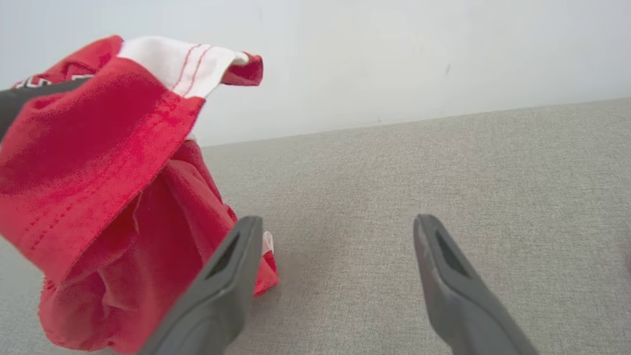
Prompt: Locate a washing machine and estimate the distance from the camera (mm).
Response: I don't see a washing machine.

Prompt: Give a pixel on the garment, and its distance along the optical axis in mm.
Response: (103, 163), 139 mm

